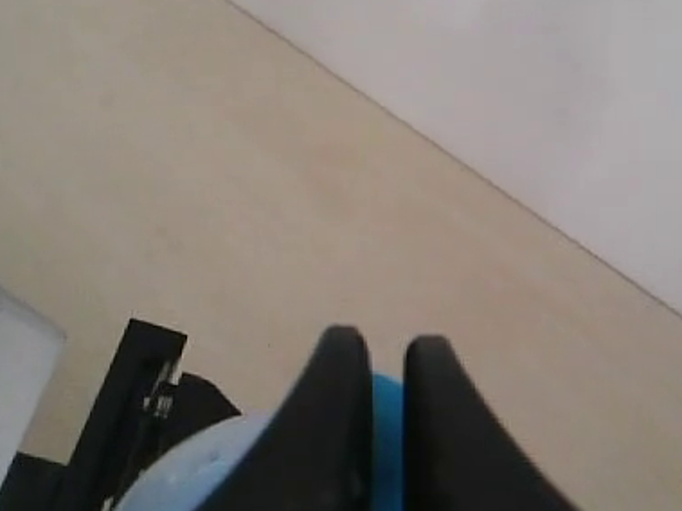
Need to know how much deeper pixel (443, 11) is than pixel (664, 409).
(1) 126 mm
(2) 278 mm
(1)

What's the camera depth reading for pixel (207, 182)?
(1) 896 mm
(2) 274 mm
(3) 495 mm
(3)

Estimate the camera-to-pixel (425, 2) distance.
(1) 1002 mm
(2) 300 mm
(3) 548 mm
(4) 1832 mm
(3)

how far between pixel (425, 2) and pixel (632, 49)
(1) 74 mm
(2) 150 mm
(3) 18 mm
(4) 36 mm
(2)

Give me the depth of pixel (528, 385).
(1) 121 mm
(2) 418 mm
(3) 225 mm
(2)

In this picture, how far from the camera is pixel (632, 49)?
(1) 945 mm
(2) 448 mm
(2)

